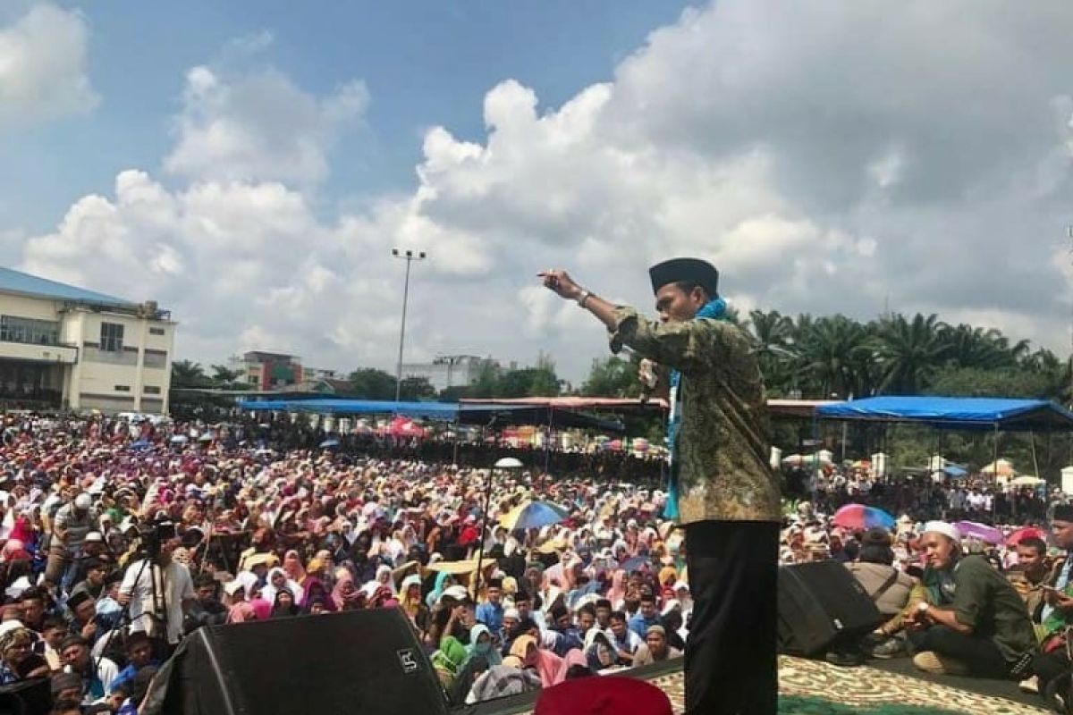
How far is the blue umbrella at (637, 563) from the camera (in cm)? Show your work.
Endpoints: (619, 567), (652, 562)
Real size ≈ 34.6 cm
Size in pixels = √((652 − 619)² + (567 − 562)²) = 33 px
Focal length ≈ 870 px
Depth = focal length × real size / size in pixels = 870 × 34.6 / 33 = 912.2 cm
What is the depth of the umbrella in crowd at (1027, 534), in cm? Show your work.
Endpoints: (1006, 540), (1044, 531)
Real size ≈ 32.0 cm
Size in pixels = √((1044 − 1006)² + (540 − 531)²) = 39 px
Depth = focal length × real size / size in pixels = 870 × 32.0 / 39 = 713.8 cm
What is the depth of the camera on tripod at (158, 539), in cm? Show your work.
Endpoints: (158, 519), (158, 561)
Real size ≈ 21.3 cm
Size in pixels = 561 − 519 = 42 px
Depth = focal length × real size / size in pixels = 870 × 21.3 / 42 = 441.2 cm
